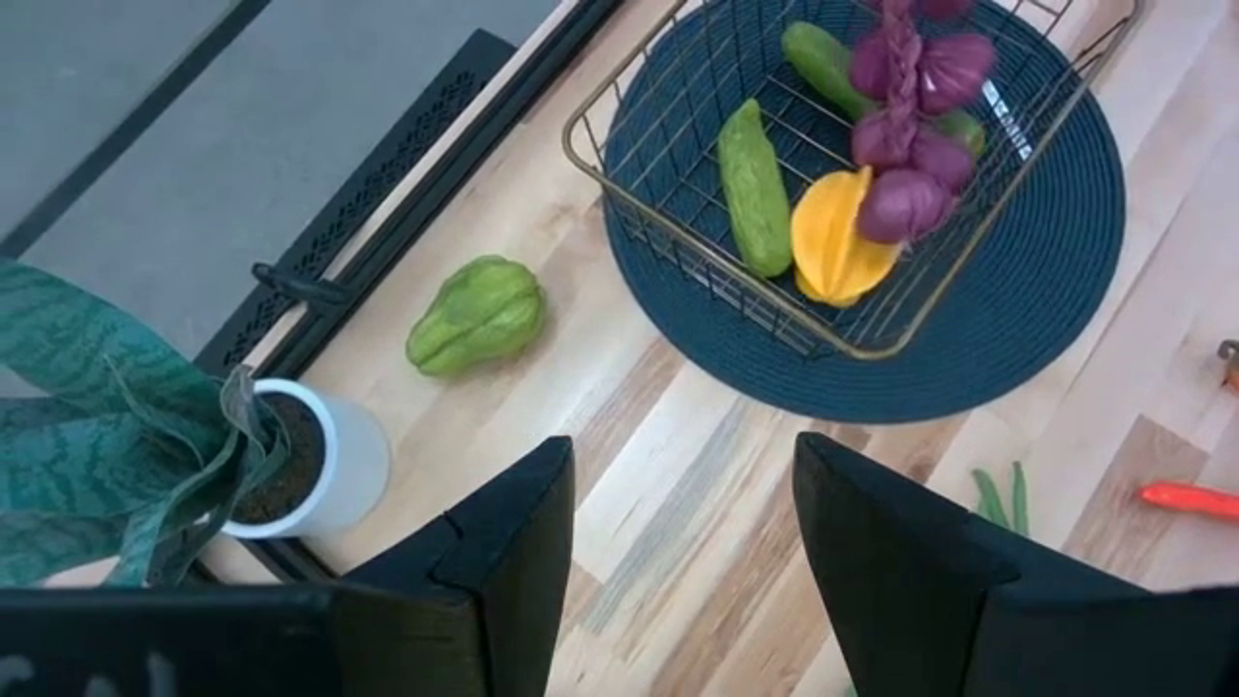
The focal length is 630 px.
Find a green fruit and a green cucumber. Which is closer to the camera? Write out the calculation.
Green fruit: at (484, 320), depth ≈ 41.1 cm
Green cucumber: at (819, 57), depth ≈ 46.2 cm
Compare the depths: 41.1 < 46.2
Answer: green fruit
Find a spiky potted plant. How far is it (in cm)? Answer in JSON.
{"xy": [161, 452], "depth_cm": 30.0}
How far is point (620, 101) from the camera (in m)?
0.51
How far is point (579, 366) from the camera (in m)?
0.45
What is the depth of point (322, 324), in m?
0.46
